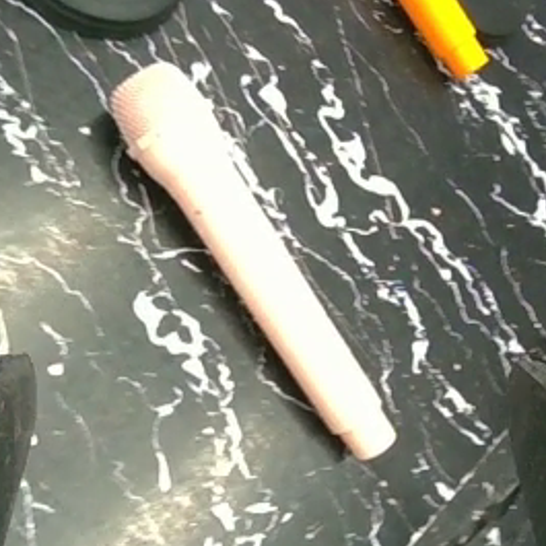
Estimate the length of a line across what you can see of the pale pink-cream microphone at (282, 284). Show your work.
Physical size ≈ 23.3 cm
Opposite edges: (132, 77), (394, 439)
Size in pixels = √((394 − 132)² + (439 − 77)²) = 447 px
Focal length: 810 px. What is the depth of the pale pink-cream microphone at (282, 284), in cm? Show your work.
Depth = focal length × physical size ÷ size in pixels = 810 × 23.3 ÷ 447 = 42.2 cm
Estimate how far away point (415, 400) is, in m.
0.481
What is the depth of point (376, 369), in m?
0.473
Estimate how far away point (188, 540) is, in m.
0.392
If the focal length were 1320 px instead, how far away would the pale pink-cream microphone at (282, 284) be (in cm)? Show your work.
Depth = focal length × physical size ÷ size in pixels = 1320 × 23.3 ÷ 447 = 68.8 cm
